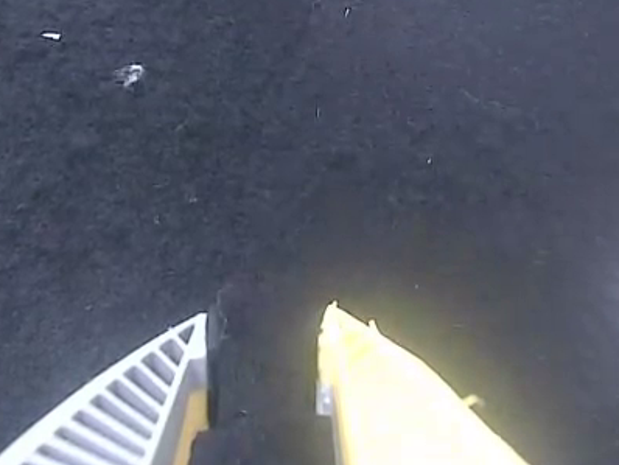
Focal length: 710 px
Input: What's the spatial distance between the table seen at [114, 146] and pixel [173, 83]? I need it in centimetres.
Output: 3.4
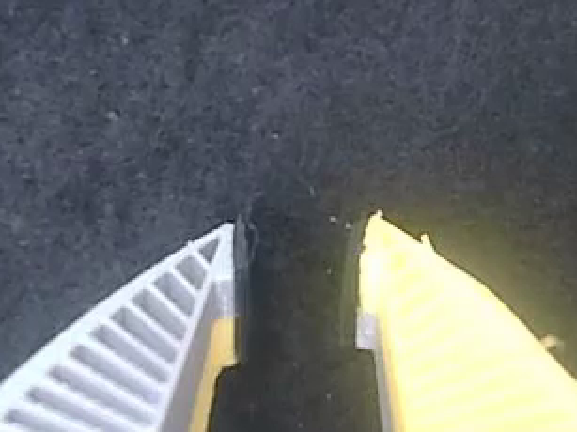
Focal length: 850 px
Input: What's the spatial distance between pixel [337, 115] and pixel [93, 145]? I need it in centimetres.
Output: 3.5
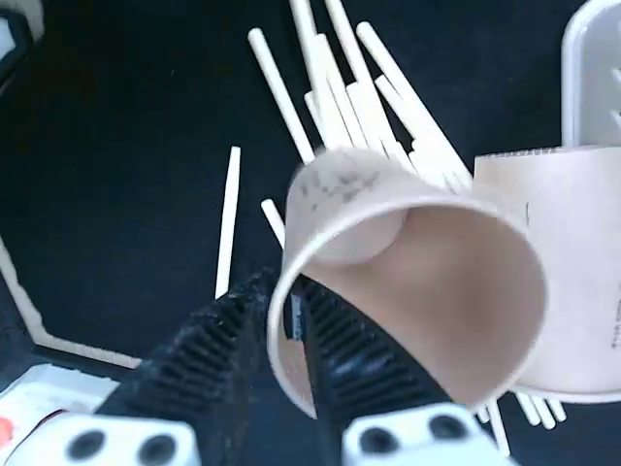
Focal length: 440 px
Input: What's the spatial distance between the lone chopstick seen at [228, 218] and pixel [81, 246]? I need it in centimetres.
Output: 6.9
